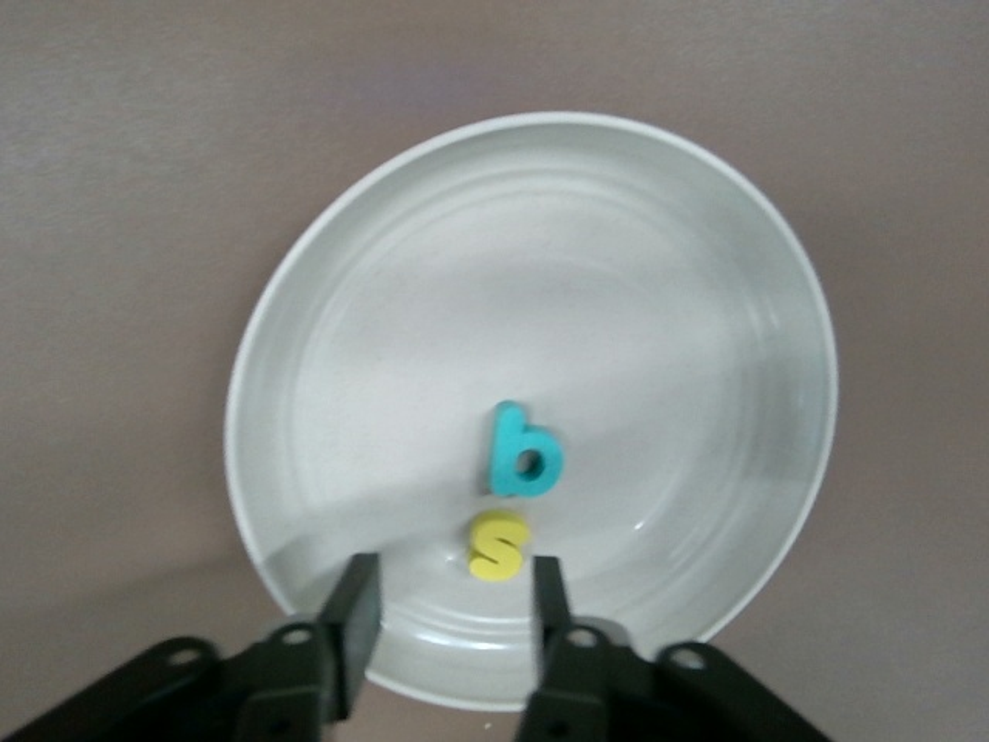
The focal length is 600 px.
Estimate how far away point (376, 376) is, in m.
0.193
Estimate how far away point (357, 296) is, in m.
0.183
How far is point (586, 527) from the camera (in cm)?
22.2
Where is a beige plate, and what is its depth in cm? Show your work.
Pixel: (742, 309)
Edge pixels: (236, 514), (822, 293)
Apparent size = √((822 - 236)² + (514 - 293)²) = 626 px
Physical size ≈ 19.3 cm
Distance from the camera = focal length · physical size / apparent size = 600 · 19.3 / 626 = 18.5 cm
